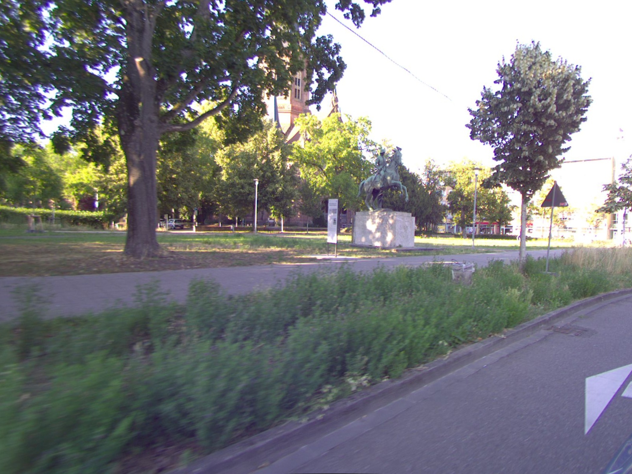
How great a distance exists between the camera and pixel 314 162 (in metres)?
52.7

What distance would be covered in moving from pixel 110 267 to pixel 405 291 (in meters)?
6.55

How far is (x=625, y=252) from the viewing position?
14.0 m

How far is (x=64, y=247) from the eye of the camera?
45.0 feet

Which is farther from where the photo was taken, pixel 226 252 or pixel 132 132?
pixel 226 252

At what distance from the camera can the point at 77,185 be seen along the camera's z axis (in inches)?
2318

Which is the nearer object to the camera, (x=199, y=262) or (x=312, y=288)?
(x=312, y=288)

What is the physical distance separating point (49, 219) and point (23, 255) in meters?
32.7

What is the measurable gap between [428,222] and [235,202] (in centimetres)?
4202

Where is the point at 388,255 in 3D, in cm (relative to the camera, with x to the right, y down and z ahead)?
(283, 71, 1516)

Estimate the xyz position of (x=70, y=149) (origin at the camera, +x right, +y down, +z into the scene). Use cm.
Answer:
(-989, -340, 1628)

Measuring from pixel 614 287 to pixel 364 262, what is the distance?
266 inches

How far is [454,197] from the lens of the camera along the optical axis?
70.4 metres

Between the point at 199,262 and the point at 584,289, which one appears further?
the point at 199,262

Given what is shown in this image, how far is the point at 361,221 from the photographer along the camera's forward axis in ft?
67.9

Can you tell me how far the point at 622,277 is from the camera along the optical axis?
35.3 ft

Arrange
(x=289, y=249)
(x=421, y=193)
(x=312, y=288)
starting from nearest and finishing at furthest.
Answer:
1. (x=312, y=288)
2. (x=289, y=249)
3. (x=421, y=193)

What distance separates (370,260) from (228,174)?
96.3 ft

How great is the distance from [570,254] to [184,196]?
30.9 meters

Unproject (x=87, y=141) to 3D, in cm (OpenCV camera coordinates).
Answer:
(-925, -375, 1638)

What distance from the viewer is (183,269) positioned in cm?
942

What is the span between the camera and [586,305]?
791 cm

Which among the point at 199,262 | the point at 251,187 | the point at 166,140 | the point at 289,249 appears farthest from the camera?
the point at 251,187
